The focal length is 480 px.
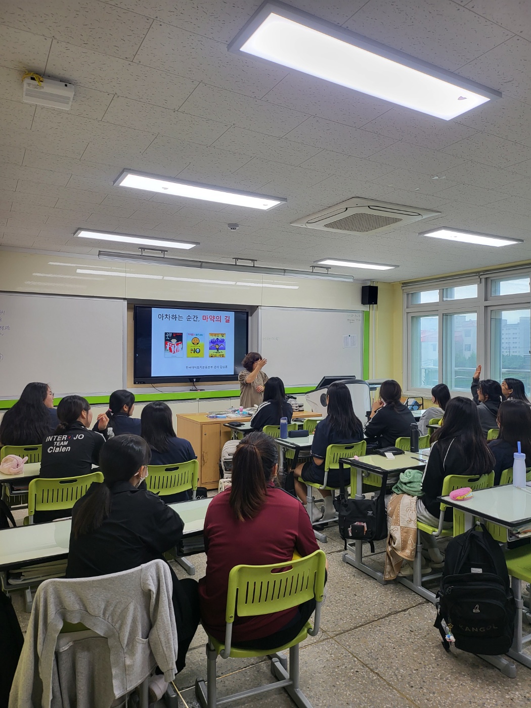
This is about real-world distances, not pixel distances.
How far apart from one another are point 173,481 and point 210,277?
434 centimetres

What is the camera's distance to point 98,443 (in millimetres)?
3160

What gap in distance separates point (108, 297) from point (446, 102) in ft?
16.7

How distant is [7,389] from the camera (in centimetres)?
579

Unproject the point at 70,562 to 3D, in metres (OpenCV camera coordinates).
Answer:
(-0.70, 0.74, 1.73)

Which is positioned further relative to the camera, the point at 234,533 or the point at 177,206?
the point at 177,206

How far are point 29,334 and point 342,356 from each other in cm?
490

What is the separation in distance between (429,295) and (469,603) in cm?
669

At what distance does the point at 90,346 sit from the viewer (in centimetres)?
632

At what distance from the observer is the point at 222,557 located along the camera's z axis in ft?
5.94

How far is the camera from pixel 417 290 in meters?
8.37

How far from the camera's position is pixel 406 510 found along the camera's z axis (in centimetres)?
305

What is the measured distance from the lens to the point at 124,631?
1.55 metres

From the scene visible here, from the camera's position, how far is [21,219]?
4551mm

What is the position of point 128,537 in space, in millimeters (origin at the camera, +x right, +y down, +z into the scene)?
(-491, 658, 1739)

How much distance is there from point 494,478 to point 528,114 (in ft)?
6.93

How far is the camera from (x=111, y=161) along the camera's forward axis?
3113 millimetres

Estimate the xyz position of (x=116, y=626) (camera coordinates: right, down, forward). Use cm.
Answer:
(-48, 87, 154)

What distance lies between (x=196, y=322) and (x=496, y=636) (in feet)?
18.7

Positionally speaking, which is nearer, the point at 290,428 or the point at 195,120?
the point at 195,120

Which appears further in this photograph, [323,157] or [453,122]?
[323,157]

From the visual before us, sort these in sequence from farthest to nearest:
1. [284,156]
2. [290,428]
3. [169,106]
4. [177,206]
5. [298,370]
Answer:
1. [298,370]
2. [290,428]
3. [177,206]
4. [284,156]
5. [169,106]

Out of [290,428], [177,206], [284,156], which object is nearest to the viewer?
[284,156]
